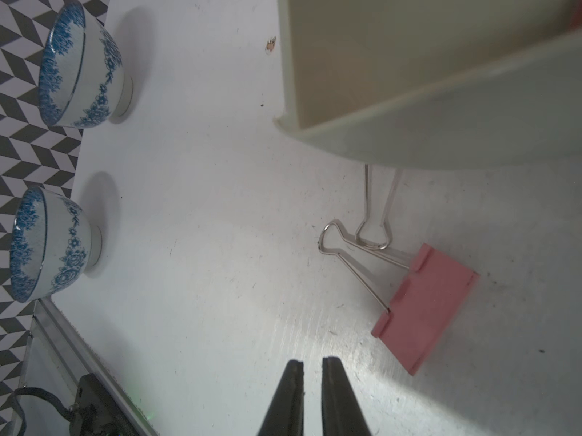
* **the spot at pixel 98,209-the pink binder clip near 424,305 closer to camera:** The pink binder clip near 424,305.
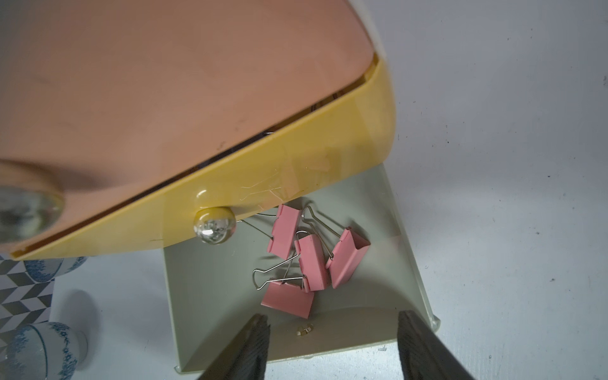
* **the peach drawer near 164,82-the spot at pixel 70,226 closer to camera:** The peach drawer near 164,82.
